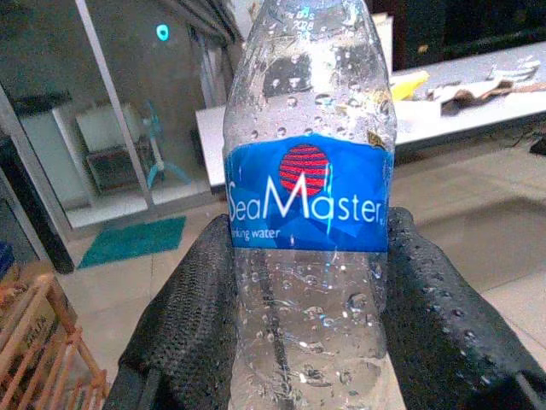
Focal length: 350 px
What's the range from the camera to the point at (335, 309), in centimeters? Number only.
8.0

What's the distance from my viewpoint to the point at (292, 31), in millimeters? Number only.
86

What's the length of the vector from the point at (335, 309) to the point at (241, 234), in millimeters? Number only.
29

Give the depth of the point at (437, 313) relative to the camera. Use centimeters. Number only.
6.1

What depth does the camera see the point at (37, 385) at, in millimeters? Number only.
855

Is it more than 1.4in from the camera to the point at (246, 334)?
yes

